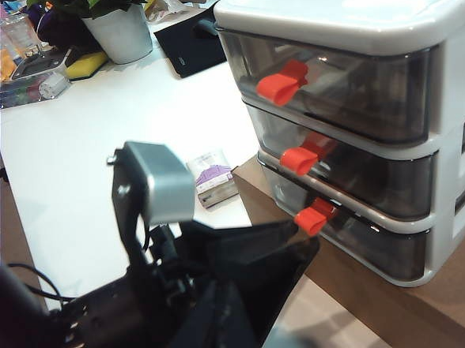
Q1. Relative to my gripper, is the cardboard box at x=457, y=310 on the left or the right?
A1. right

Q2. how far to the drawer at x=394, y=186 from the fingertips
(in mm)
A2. roughly 111 mm

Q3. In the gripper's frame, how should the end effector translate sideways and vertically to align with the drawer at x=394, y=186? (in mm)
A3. right by 73 mm, down by 22 mm

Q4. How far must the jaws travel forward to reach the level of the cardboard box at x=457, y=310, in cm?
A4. roughly 6.5 cm

